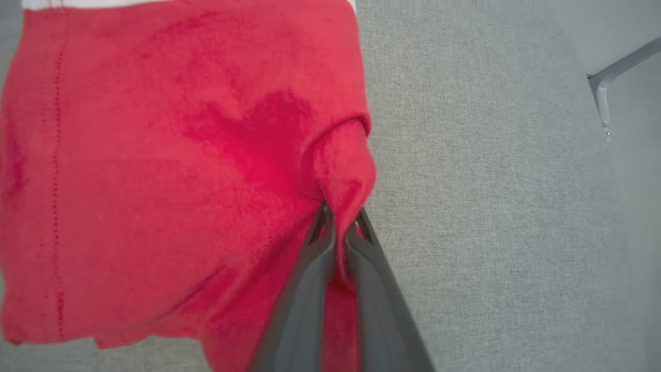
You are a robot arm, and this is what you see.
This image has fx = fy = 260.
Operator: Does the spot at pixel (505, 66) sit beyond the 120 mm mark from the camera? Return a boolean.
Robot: True
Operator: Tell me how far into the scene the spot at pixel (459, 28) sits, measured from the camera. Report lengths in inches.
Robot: 6.6 in
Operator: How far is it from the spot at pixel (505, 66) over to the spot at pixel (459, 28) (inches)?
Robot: 1.6 in
